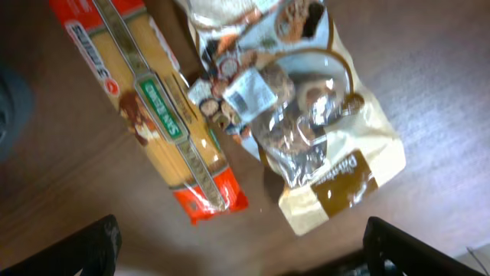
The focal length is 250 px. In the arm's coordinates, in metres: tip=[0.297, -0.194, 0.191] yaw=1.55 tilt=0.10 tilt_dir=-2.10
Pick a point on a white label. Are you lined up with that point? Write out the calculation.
White label: at (249, 95)
Where the gripper would land: (258, 109)
Error right in the picture ≈ -0.009 m
Error up in the picture ≈ 0.014 m
Picture right, in the arm's axes = (cos(yaw), sin(yaw)) = (cos(1.55), sin(1.55)) = (0.021, 1.000)
Picture up, in the arm's axes = (-sin(yaw), cos(yaw)) = (-1.000, 0.021)
Move = error right * picture right + error up * picture up = -0.009 * (0.021, 1.000) + 0.014 * (-1.000, 0.021) = (-0.014, -0.009) m
New position = tip + move = (0.297, -0.194) + (-0.014, -0.009) = (0.283, -0.203) m
Distance to move = sqrt((-0.014)^2 + (-0.009)^2) = 0.017 m
Lined up (within 0.02 m)? 0.017 < 0.02, so yes
